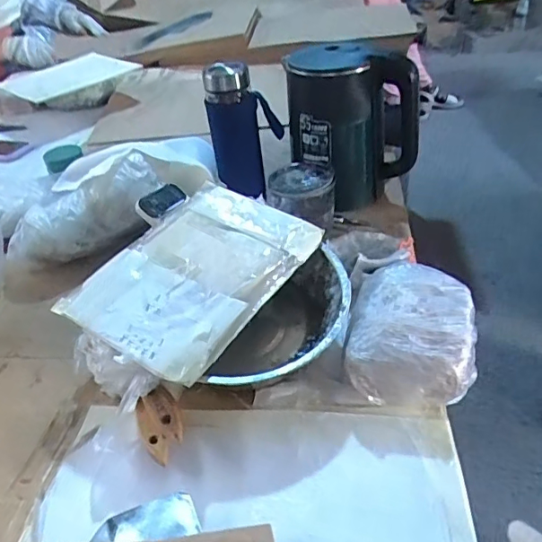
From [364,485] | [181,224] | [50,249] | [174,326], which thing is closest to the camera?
[364,485]

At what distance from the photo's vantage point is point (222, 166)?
2.743ft

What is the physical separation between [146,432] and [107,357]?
82 mm

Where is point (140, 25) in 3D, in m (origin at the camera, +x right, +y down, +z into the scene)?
(-0.580, -1.090, 2.272)

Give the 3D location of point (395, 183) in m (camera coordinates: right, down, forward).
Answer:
(0.175, -0.123, 0.722)

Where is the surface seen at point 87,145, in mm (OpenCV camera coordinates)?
(-408, -278, 1137)

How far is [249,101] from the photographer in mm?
757

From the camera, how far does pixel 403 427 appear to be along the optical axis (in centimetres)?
47.6

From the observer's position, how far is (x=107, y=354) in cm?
50.0

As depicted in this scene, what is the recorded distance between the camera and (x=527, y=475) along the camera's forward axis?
1.065 m

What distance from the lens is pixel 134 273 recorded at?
0.544 m

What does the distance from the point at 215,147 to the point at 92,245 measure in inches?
9.84

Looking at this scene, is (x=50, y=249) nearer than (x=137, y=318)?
No

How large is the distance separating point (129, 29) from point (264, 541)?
2.432m

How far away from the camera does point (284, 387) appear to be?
523 millimetres

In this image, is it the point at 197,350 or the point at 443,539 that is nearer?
the point at 443,539

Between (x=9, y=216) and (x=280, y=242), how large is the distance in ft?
1.472

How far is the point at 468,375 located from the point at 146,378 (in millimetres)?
298

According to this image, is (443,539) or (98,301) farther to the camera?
(98,301)

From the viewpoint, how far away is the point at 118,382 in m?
0.510

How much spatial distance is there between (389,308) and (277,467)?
18.4cm

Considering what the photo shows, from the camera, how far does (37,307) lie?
0.672 m

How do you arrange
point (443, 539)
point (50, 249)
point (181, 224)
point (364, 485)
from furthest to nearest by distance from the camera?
point (50, 249) → point (181, 224) → point (364, 485) → point (443, 539)
